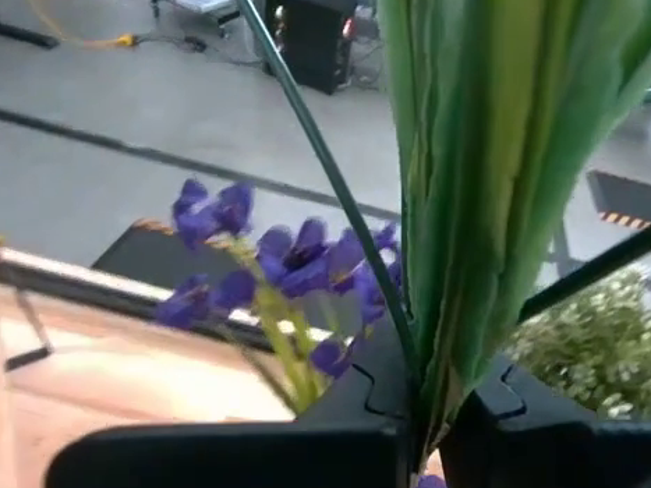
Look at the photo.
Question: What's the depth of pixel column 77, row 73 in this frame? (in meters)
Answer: 2.577 m.

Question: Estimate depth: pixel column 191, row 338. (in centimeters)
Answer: 47.9 cm.

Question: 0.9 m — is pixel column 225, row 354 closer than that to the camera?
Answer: Yes.

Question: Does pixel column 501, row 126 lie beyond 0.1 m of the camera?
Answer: No.

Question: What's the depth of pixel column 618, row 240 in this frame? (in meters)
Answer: 2.011 m.

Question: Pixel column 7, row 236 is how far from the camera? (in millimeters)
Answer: 1707 mm.

